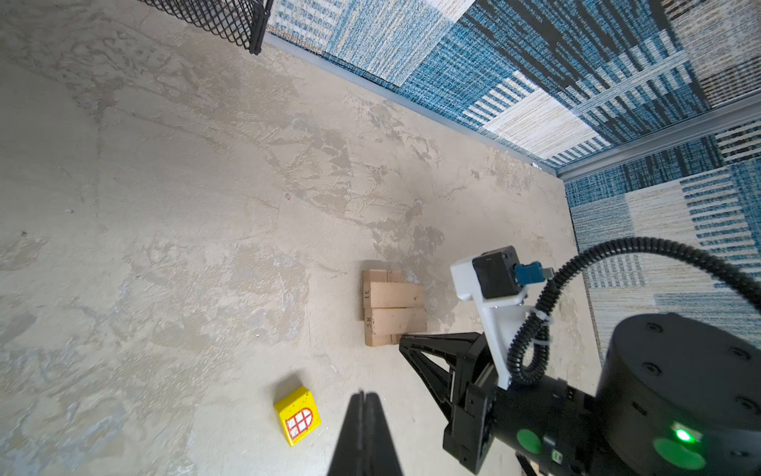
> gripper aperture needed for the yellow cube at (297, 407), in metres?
0.030 metres
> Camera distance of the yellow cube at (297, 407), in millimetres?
222 millimetres
